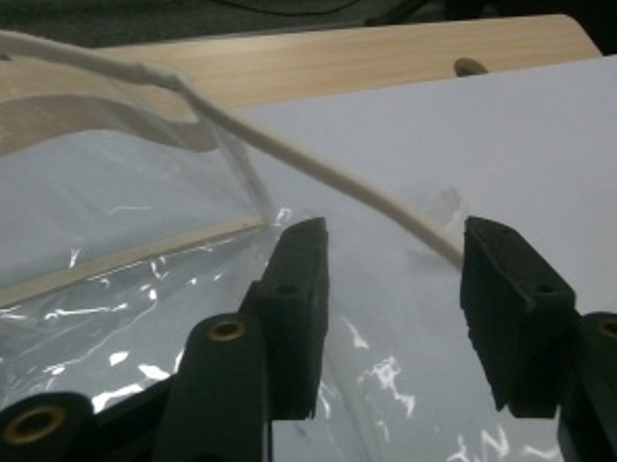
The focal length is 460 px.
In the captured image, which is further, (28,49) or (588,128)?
(588,128)

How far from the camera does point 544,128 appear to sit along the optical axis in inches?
19.11

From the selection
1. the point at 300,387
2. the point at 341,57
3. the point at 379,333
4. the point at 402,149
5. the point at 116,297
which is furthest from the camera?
the point at 341,57

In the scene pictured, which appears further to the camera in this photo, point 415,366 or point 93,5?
point 93,5

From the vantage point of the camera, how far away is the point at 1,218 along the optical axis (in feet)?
1.080

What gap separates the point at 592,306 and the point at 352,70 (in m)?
0.338

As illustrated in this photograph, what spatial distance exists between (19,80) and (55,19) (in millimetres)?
1203

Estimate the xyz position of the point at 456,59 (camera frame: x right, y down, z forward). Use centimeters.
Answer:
(18.0, -20.8, 53.3)

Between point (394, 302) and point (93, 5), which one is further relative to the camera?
point (93, 5)

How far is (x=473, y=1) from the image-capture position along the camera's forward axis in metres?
1.441

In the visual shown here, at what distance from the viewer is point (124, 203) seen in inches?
13.79

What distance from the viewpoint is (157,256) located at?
335 millimetres

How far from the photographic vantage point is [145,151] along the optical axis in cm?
37.0

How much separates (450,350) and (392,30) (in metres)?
0.375

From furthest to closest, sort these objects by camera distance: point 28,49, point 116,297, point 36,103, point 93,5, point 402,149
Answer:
point 93,5 > point 402,149 > point 116,297 > point 36,103 > point 28,49

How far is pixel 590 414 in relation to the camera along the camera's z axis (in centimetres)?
6.0

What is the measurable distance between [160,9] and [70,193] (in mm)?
1130

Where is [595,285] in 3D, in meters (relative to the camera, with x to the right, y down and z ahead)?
(0.275, 0.052, 0.410)

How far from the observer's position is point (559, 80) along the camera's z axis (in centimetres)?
52.9

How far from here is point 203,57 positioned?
17.46 inches

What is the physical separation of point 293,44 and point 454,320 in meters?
0.323

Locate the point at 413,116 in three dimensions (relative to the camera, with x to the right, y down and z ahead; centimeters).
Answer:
(10.6, -11.6, 44.8)

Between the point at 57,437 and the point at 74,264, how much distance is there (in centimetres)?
29.9
